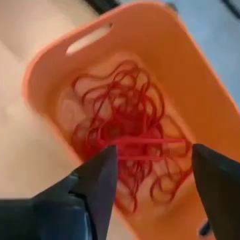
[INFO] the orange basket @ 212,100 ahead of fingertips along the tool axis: 5 inches
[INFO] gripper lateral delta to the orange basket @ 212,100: 3 inches right
